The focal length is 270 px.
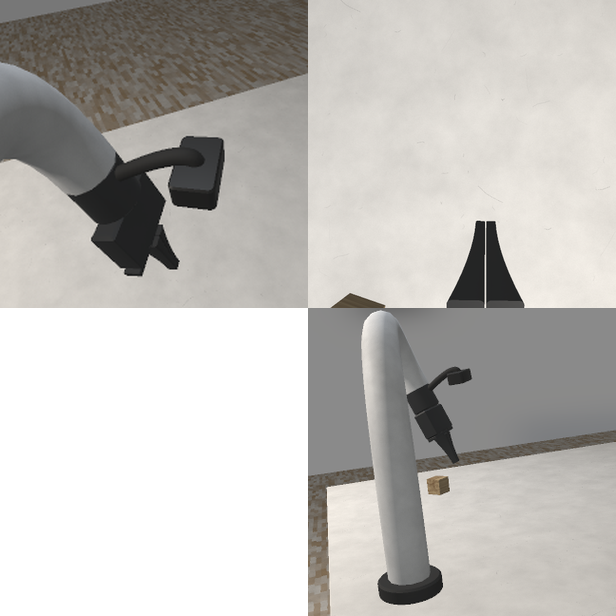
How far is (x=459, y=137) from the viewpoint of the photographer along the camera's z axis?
275mm

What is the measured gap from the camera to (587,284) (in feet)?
0.803

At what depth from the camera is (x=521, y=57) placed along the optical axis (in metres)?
0.270

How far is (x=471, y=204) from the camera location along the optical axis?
0.880 ft

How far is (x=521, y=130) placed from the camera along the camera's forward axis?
265 millimetres

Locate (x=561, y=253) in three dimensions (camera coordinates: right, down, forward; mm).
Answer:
(93, 94, 251)

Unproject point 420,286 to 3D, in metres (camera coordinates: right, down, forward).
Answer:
(-0.040, 0.130, 0.271)

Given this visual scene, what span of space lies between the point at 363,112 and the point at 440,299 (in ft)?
0.671

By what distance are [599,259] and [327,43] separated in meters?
0.354

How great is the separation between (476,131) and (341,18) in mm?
194

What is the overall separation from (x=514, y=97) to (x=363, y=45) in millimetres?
171

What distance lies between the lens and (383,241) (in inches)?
11.05

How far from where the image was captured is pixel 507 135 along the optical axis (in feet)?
0.876

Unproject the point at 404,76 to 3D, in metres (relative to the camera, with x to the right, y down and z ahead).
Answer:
(-0.060, -0.081, 0.289)

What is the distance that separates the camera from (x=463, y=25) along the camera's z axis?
0.282 metres

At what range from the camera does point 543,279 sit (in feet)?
0.826

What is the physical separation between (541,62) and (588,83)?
51 millimetres
